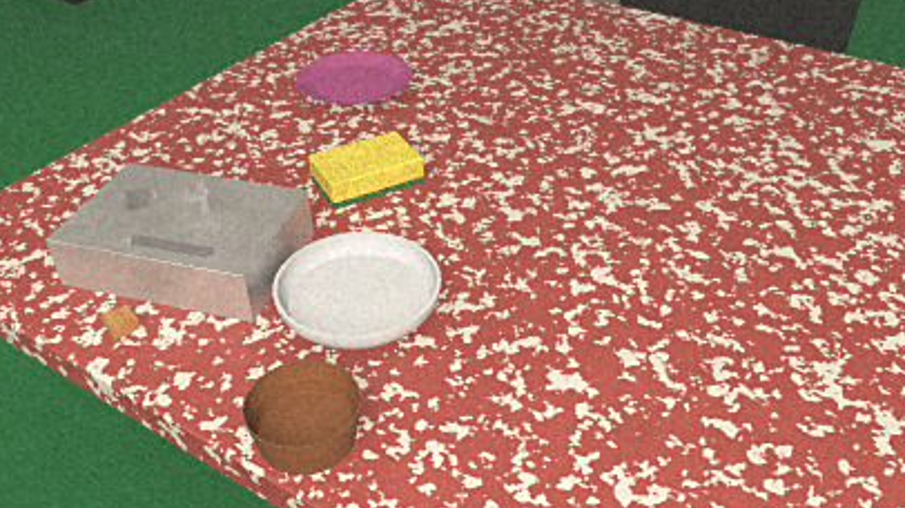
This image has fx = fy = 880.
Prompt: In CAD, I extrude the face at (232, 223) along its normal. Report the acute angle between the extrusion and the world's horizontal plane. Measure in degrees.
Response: 90°

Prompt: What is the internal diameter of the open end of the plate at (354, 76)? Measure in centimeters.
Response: 12.6 centimeters

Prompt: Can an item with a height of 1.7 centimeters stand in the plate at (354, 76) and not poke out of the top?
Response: no

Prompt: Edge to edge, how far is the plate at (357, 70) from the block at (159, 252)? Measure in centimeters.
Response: 20.8 centimeters

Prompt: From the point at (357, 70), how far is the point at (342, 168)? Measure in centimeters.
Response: 25.2 centimeters

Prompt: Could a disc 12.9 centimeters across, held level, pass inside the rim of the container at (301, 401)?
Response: no

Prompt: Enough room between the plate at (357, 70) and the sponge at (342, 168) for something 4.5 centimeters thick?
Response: yes

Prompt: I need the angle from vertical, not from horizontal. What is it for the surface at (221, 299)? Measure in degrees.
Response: 0°

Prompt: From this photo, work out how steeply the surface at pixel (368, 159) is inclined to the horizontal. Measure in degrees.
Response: 1°

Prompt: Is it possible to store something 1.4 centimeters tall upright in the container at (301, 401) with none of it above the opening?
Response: yes

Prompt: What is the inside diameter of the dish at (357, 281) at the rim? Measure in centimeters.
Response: 12.4 centimeters

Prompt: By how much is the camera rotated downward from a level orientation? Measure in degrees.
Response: 38°

